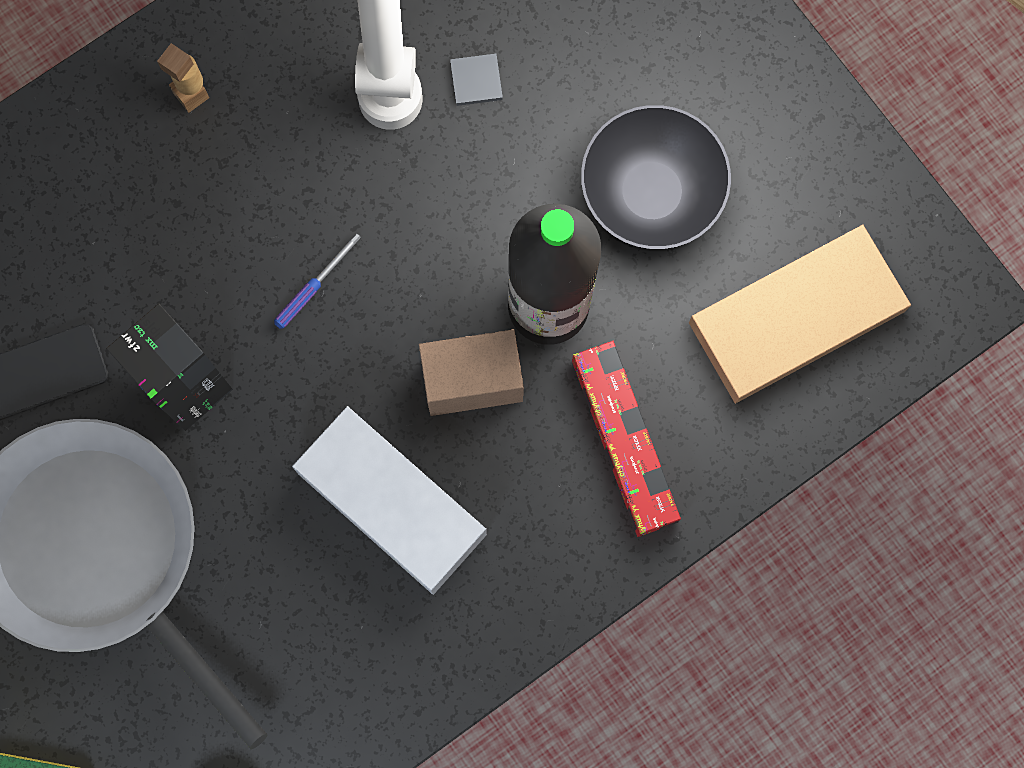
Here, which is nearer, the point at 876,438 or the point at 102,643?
the point at 102,643

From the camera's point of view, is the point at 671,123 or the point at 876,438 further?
the point at 876,438

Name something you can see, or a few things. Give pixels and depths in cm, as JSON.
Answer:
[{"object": "screwdriver", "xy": [310, 288], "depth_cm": 190.2}, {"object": "tile", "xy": [476, 79], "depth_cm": 195.4}]

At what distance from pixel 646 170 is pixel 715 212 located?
0.327 feet

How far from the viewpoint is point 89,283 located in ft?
6.287

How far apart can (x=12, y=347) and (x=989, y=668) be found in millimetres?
1445

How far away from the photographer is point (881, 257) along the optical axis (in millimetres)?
1891

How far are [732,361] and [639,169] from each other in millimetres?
241

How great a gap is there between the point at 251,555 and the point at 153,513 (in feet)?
0.369

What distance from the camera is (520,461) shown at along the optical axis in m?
1.883

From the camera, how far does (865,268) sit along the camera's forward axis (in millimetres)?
1889

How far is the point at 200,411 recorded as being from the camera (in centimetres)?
186.8

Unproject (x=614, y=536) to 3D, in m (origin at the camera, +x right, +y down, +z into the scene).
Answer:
(0.108, 0.161, 1.868)

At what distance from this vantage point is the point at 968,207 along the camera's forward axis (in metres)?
2.668

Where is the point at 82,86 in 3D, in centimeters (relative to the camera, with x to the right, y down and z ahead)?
(-47.4, -32.8, 195.8)

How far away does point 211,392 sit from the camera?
6.039 ft

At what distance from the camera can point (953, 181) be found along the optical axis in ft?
8.777

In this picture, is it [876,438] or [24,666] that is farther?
[876,438]
